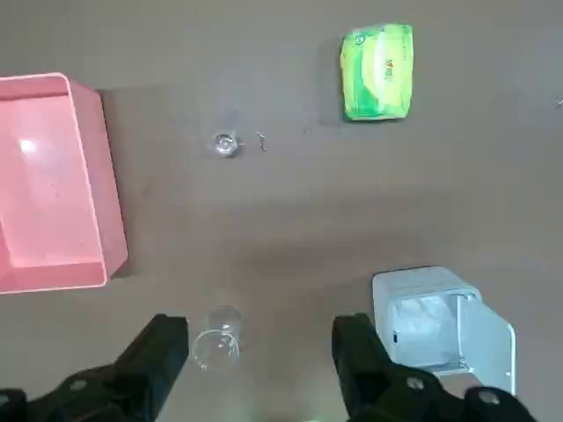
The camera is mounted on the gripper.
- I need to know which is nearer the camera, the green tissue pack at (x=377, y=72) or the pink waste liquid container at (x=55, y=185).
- The green tissue pack.
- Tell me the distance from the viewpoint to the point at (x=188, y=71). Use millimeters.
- About 566 millimeters.
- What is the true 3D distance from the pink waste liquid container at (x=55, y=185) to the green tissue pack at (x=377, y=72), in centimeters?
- About 57.7 centimeters.
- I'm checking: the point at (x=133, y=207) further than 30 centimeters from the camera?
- Yep.
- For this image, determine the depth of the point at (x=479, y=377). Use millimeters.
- About 516 millimeters.
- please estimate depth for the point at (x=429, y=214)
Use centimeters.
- About 61.7 centimeters.
